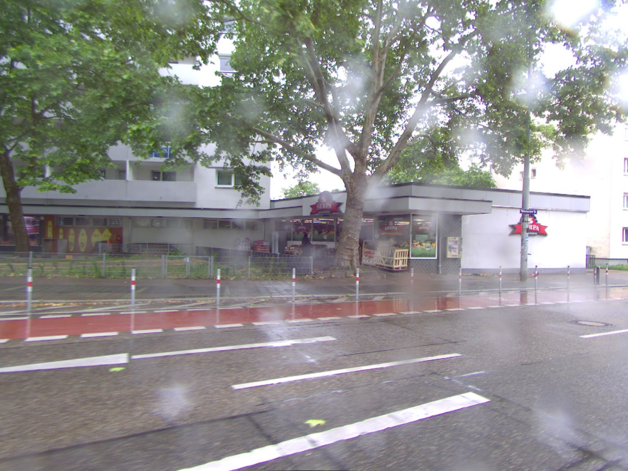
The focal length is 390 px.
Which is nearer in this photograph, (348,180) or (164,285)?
(164,285)

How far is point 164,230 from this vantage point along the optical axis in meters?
28.4

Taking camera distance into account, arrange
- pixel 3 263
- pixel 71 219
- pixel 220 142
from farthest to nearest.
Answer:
1. pixel 71 219
2. pixel 3 263
3. pixel 220 142

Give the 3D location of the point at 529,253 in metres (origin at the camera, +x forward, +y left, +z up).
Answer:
(21.70, -12.11, -0.97)

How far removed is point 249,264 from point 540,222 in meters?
16.4

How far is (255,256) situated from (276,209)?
7512 mm

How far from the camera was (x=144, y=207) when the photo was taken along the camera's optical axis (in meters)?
26.5

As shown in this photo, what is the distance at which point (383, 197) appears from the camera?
1774cm

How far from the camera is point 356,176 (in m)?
16.0

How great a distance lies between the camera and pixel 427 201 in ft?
56.0

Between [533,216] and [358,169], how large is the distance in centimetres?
1207

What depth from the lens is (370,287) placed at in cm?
1150

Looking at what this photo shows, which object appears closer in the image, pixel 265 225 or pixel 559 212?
pixel 559 212

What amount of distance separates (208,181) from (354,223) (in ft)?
52.1

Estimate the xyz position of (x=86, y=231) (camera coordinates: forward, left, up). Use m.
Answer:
(27.99, 16.44, 0.25)

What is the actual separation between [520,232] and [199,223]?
20940 millimetres

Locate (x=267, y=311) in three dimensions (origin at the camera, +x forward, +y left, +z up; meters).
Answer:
(28.68, 3.46, -5.39)

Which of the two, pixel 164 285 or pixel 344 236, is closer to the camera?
pixel 164 285

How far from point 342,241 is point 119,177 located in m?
19.4

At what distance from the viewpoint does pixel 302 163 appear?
25.0m

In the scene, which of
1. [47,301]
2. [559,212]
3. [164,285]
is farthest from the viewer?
[559,212]

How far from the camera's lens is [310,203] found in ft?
70.9

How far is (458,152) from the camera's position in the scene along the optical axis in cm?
1921
